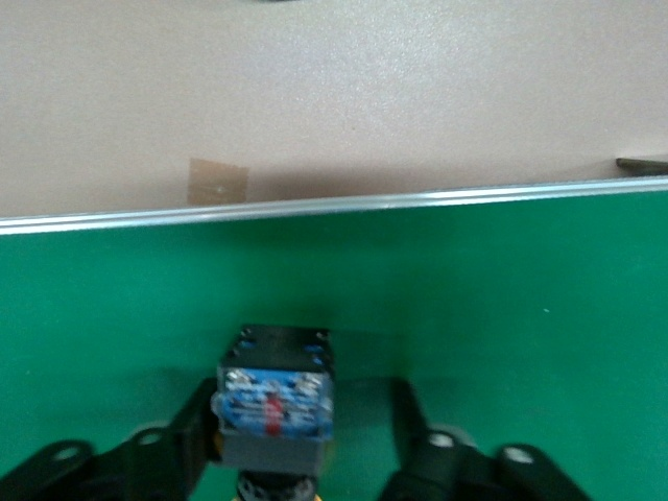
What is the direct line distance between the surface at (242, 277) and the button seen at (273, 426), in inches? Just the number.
1.9

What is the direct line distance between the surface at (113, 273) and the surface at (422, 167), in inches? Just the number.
5.4

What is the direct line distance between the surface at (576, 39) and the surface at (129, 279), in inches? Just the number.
8.0

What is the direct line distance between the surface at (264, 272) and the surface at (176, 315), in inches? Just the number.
1.4

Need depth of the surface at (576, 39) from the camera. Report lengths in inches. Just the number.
6.7

